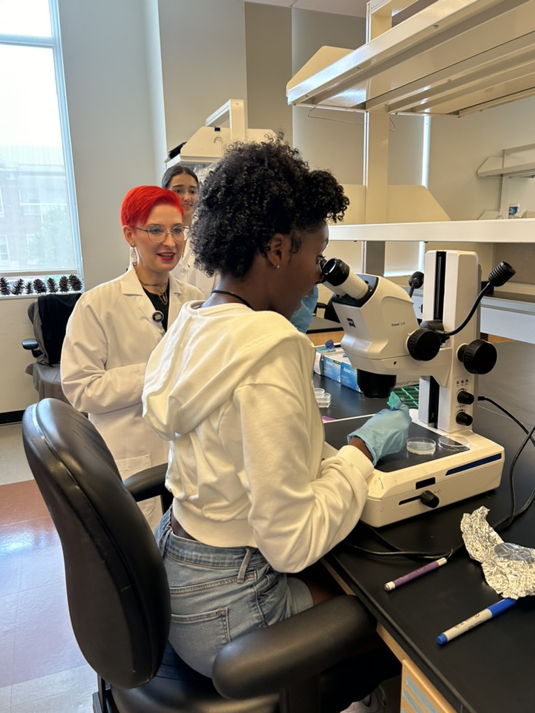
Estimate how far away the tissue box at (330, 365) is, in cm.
165.8
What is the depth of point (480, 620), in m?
0.611
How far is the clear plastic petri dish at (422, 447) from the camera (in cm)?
92.6
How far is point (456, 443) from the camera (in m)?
0.936
